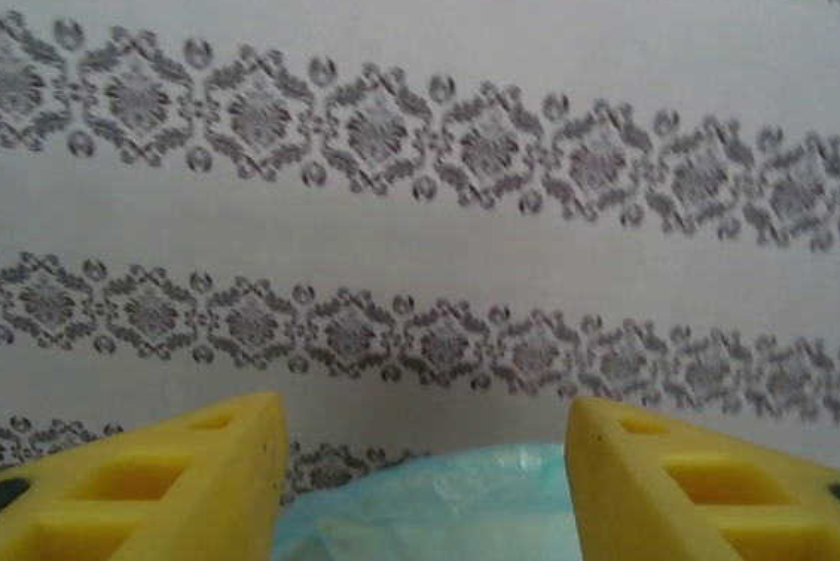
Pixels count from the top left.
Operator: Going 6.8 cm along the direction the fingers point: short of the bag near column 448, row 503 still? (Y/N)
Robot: N
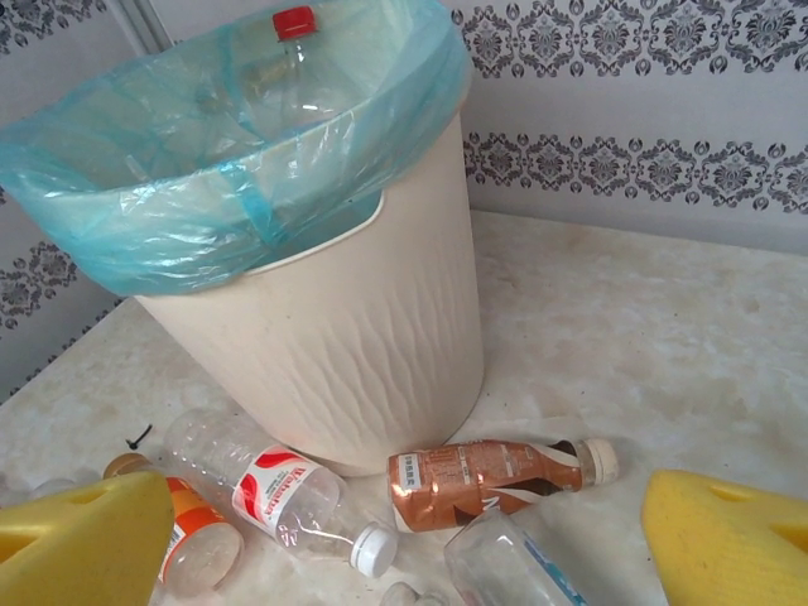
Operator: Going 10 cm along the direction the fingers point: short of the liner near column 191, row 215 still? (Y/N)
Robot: Y
